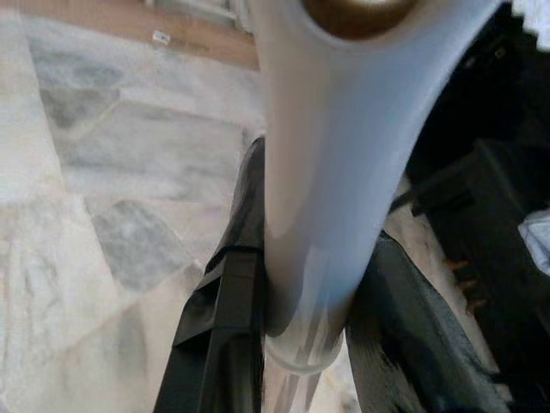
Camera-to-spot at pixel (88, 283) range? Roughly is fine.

69 cm

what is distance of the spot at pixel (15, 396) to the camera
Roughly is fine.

56 cm

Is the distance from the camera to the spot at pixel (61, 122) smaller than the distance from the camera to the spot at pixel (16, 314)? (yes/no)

no

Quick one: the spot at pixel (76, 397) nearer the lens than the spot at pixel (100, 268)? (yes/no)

yes

